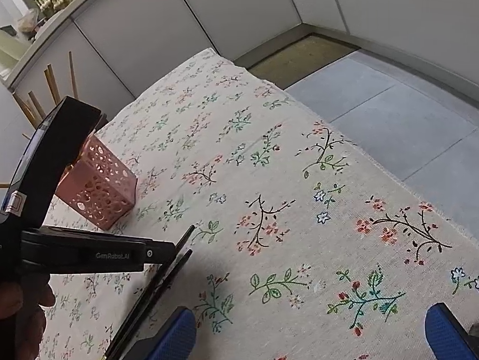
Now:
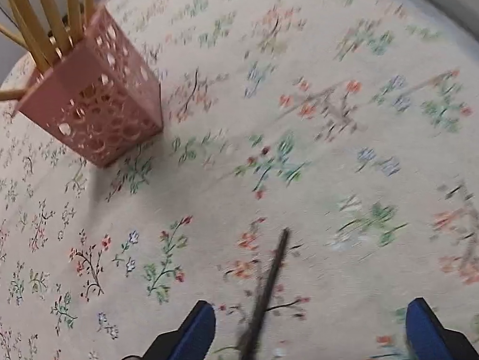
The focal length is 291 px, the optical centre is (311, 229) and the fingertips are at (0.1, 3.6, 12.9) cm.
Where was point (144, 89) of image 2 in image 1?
[124, 182]
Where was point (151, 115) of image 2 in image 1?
[127, 197]
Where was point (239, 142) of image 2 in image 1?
[162, 204]
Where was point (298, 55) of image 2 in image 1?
[199, 146]
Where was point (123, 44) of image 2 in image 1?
[108, 156]
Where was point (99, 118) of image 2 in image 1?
[97, 200]
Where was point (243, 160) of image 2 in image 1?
[162, 214]
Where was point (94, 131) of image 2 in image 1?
[96, 207]
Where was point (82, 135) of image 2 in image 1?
[90, 209]
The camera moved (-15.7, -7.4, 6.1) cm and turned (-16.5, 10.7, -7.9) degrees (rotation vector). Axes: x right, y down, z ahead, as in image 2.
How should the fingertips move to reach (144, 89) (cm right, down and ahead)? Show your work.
Match in image 1: (124, 182)
Lens distortion: too large to triangulate
Estimated depth ≈ 17.2 cm
Right of the camera ≈ -12.4 cm
Down from the camera ≈ -10.4 cm
Offset = (right, down, depth) − fingertips = (-12.4, -10.4, 17.2) − (0.1, 3.6, 12.9) = (-12.5, -14.0, 4.3) cm
Is that point where the fingertips would close? no
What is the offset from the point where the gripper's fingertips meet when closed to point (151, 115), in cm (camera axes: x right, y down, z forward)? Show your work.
Match in image 1: (127, 197)
Lens distortion: too large to triangulate
Estimated depth ≈ 17.4 cm
Right of the camera ≈ -11.5 cm
Down from the camera ≈ -8.2 cm
Offset = (right, down, depth) − fingertips = (-11.5, -8.2, 17.4) − (0.1, 3.6, 12.9) = (-11.6, -11.8, 4.5) cm
Is that point where the fingertips would close? no
